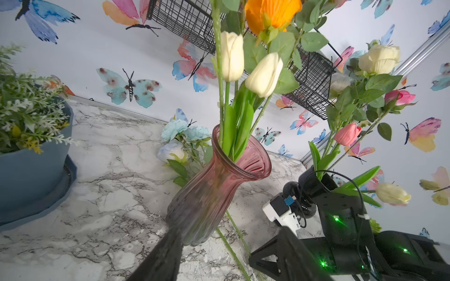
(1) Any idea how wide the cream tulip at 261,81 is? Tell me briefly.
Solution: 2.7 cm wide.
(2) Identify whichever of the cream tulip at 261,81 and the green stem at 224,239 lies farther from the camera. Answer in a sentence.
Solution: The green stem is the more distant one.
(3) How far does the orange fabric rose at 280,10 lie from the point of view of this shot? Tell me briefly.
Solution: About 19.2 cm from the camera.
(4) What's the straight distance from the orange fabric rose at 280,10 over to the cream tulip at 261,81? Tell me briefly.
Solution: Somewhere around 9.7 cm.
